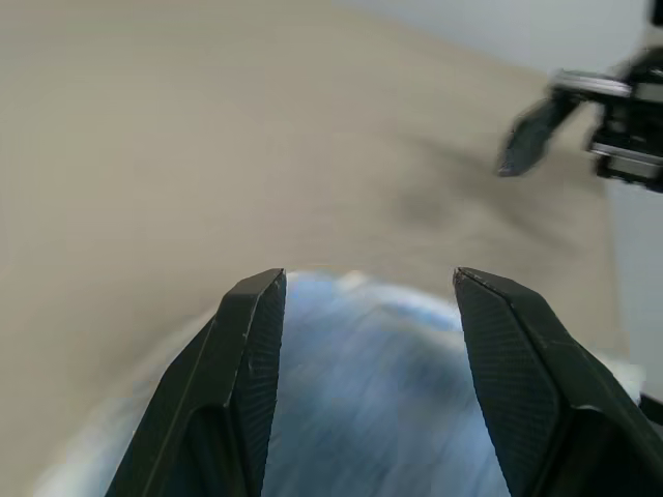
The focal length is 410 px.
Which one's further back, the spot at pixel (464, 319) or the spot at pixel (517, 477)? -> From the camera's viewpoint, the farther of the spot at pixel (464, 319) and the spot at pixel (517, 477) is the spot at pixel (464, 319).
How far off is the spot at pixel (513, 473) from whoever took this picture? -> Along the camera's viewing axis, the spot at pixel (513, 473) is 71 millimeters out.
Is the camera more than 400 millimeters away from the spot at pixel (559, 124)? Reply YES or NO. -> NO.
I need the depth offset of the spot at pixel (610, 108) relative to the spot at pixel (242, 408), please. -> Measured from the camera, the spot at pixel (610, 108) sits behind the spot at pixel (242, 408) by 133 millimeters.
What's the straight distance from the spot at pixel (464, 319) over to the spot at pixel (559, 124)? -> The spot at pixel (464, 319) and the spot at pixel (559, 124) sit about 168 millimeters from each other.
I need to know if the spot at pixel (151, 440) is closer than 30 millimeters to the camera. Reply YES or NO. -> NO.
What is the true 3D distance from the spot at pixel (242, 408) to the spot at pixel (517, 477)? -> Straight-line distance, the spot at pixel (242, 408) to the spot at pixel (517, 477): 49 millimeters.
